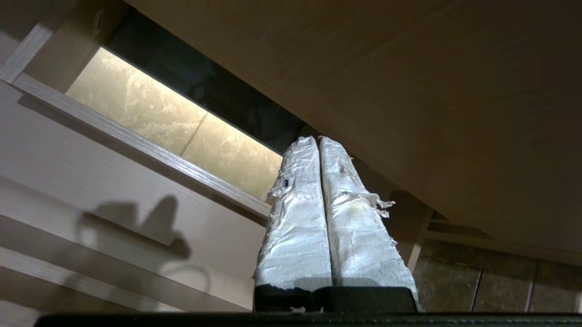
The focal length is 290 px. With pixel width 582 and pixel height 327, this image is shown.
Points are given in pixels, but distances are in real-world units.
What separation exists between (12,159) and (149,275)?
255 millimetres

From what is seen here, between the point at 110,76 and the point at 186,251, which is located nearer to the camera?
the point at 186,251

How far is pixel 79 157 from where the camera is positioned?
0.438 meters

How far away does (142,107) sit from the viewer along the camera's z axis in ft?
2.301

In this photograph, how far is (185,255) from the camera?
49.3 cm

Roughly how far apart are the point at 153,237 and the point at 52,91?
0.251m

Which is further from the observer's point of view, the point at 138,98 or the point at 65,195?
the point at 138,98

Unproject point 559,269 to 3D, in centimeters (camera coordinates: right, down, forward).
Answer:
(43.1, 16.6, 46.3)

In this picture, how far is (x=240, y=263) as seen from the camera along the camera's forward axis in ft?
1.731

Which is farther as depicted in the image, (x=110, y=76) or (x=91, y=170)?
(x=110, y=76)

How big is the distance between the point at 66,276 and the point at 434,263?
657 mm

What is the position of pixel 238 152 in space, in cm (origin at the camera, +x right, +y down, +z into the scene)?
(-14.6, -3.5, 78.4)

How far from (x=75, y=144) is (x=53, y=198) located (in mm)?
85

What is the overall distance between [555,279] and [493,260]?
0.092 m

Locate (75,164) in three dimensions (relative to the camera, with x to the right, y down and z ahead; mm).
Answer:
(-327, -3, 435)

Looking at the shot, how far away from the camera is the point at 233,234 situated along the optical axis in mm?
524

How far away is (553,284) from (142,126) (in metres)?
0.863

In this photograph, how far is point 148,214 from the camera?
47.0 cm

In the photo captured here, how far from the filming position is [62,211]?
0.426 meters

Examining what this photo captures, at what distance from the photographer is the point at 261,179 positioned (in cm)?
80.3

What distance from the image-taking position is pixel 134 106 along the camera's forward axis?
2.279ft
